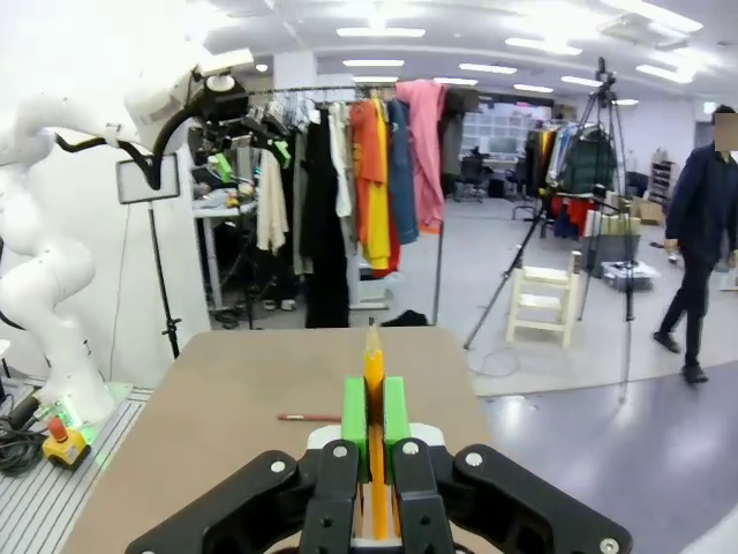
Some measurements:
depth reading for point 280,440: 0.6 m
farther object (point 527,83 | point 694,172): Point 527,83
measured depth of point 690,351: 2.1 m
